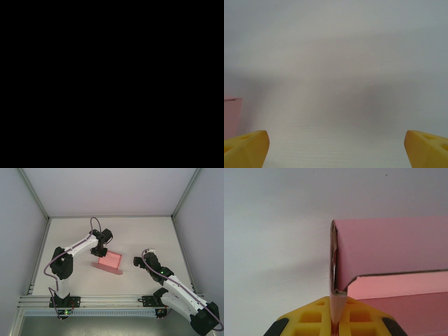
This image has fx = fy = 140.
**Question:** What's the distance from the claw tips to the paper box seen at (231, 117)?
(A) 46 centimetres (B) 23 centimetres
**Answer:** B

